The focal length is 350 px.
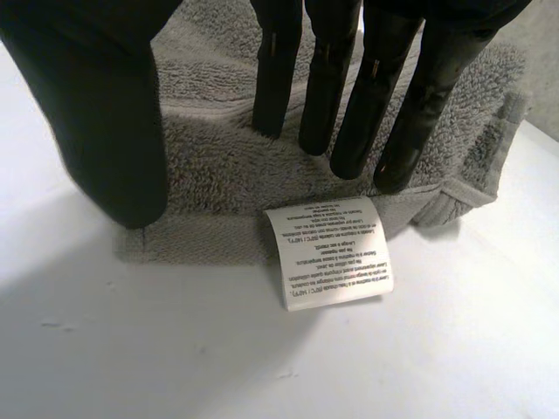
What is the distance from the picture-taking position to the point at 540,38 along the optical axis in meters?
0.57

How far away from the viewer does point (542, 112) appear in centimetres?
60.6
